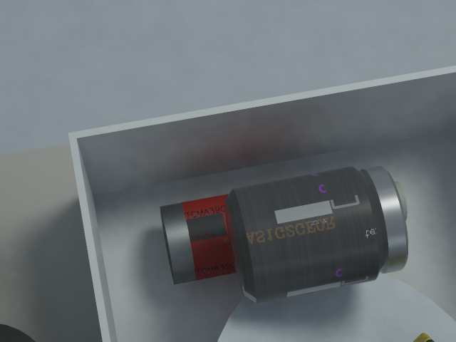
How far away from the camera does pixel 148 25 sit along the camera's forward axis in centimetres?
181.9

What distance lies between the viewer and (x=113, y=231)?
0.714 metres

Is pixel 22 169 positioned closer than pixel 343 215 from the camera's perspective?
No

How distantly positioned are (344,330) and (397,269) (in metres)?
0.076

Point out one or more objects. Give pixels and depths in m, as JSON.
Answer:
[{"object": "jar", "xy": [315, 232], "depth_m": 0.571}]

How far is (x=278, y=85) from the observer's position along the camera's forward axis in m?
1.788

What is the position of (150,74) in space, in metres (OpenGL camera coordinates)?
(-0.143, 0.179, -1.785)

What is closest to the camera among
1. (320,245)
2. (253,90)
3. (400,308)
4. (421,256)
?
(320,245)

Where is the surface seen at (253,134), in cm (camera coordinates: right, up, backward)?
(1.8, 2.6, -67.1)

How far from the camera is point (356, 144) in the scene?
0.739 meters

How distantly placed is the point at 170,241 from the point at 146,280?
0.060 m

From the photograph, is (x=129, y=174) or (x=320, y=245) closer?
(x=320, y=245)

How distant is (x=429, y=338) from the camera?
1.977 ft

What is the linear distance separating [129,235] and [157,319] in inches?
2.62

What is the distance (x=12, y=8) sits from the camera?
1818 millimetres

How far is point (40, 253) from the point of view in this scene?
70.9 cm

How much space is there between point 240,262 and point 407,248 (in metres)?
0.102

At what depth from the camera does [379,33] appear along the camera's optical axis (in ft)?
6.018
